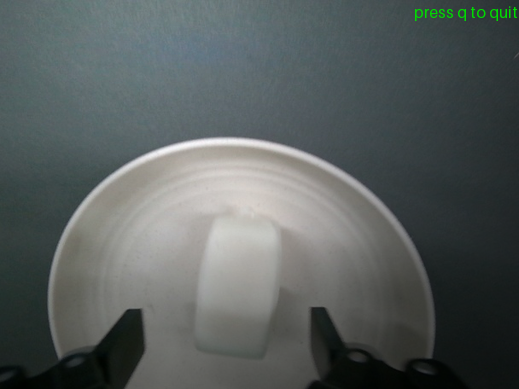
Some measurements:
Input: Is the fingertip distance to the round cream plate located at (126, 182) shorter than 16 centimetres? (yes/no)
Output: yes
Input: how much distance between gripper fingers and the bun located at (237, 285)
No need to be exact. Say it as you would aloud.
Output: three centimetres
